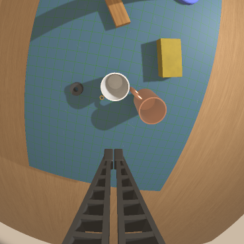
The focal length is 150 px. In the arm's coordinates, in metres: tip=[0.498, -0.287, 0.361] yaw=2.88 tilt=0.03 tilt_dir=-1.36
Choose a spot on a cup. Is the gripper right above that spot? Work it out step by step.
Cup: at (115, 87)
Where the gripper would land: (115, 85)
Gap right in the image: about 0.000 m
Gap up in the image: about -0.005 m
Image right, in the arm's axes = (cos(yaw), sin(yaw)) = (cos(2.88), sin(2.88)) = (-0.966, 0.259)
Image up, in the arm's axes = (-sin(yaw), cos(yaw)) = (-0.259, -0.966)
Move = gap right * image right + gap up * image up = 0.000 * (-0.966, 0.259) + (-0.005) * (-0.259, -0.966) = (0.001, 0.005) m
Goal = tip + move = (0.498, -0.287) + (0.001, 0.005) = (0.499, -0.282) m
Distance to move = sqrt(0.001^2 + 0.005^2) = 0.005 m
Lined up (within 0.02 m)? 0.005 < 0.02, so yes
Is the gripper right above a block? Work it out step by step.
Block: at (169, 57)
Where the gripper would land: (115, 85)
Gap right in the image: about 0.147 m
Gap up in the image: about 0.086 m
Image right, in the arm's axes = (cos(yaw), sin(yaw)) = (cos(2.88), sin(2.88)) = (-0.966, 0.259)
Image up, in the arm's axes = (-sin(yaw), cos(yaw)) = (-0.259, -0.966)
Move = gap right * image right + gap up * image up = 0.147 * (-0.966, 0.259) + 0.086 * (-0.259, -0.966) = (-0.164, -0.045) m
Goal = tip + move = (0.498, -0.287) + (-0.164, -0.045) = (0.334, -0.332) m
Distance to move = sqrt((-0.164)^2 + (-0.045)^2) = 0.170 m
Lined up (within 0.02 m)? 0.170 >= 0.02, so no
